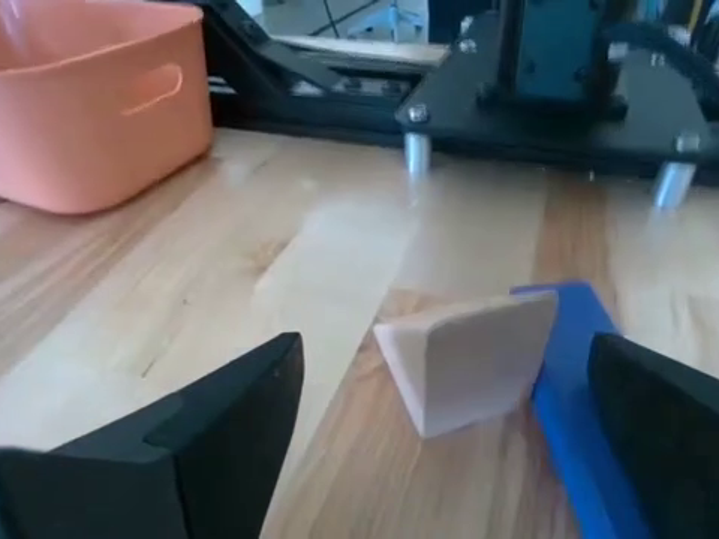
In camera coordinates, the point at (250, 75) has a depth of 27.1 cm.
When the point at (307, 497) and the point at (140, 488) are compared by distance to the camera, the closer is the point at (140, 488).
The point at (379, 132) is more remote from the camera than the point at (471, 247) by 7.1 cm.
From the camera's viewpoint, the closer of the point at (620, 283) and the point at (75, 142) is the point at (620, 283).
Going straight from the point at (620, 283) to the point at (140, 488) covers 16.4 cm.
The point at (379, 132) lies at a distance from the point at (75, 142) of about 14.0 cm.
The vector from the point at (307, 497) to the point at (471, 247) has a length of 11.2 cm.
